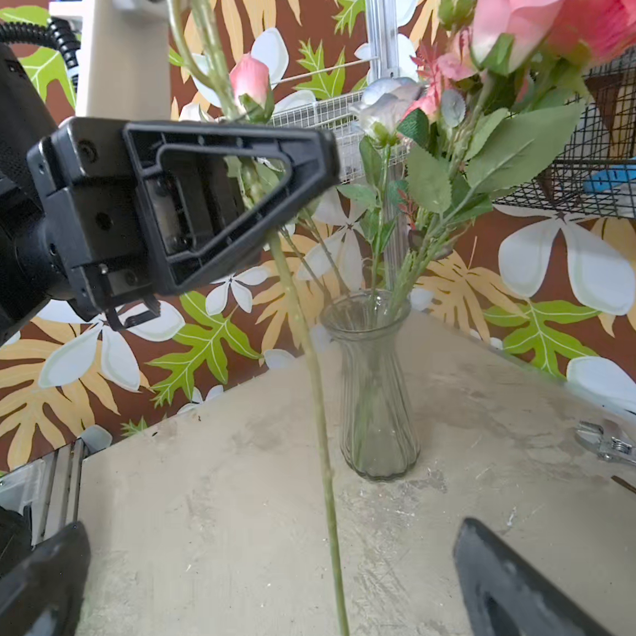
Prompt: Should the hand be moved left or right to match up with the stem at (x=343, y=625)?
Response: Right.

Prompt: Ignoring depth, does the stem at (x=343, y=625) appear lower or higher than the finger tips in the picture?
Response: Lower.

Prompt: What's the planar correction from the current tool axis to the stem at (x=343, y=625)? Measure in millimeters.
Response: 67 millimeters to the right, 298 millimeters down.

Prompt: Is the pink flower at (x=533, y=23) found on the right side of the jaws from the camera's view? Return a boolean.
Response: True

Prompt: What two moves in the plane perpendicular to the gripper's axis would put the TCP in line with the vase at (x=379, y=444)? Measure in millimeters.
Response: 133 millimeters to the right, 234 millimeters down.

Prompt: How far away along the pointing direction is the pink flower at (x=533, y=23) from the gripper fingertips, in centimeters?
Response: 19.3 centimeters.

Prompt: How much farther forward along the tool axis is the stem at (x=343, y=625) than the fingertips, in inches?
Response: 5.2 inches.

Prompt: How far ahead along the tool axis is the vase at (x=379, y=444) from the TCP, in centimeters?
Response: 28.9 centimeters.

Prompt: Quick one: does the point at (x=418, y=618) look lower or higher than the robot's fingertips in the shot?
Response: Lower.

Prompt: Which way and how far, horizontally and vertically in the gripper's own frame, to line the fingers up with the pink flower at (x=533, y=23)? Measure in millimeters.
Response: 145 millimeters to the right, 138 millimeters up.

